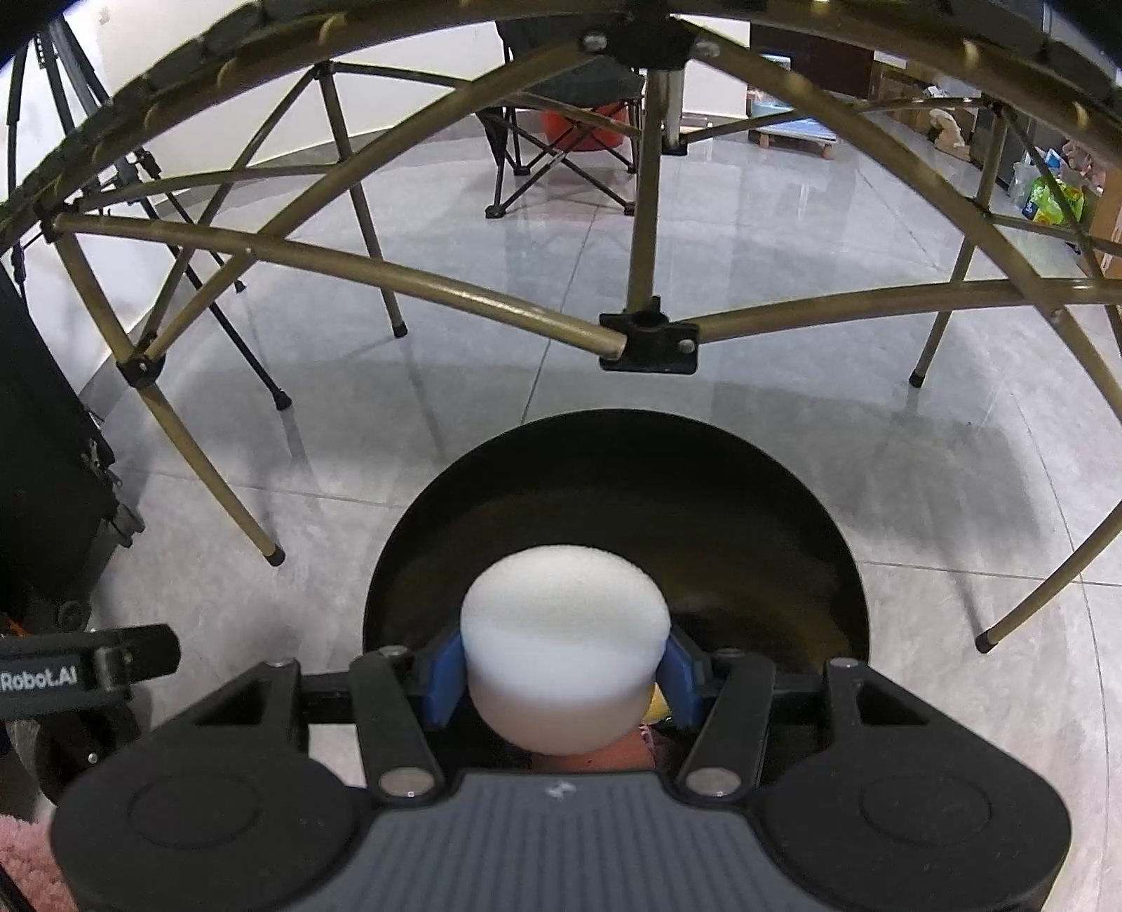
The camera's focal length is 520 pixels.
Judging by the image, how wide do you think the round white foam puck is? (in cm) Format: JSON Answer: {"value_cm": 4.6}
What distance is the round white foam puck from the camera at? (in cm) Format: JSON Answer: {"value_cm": 11.2}
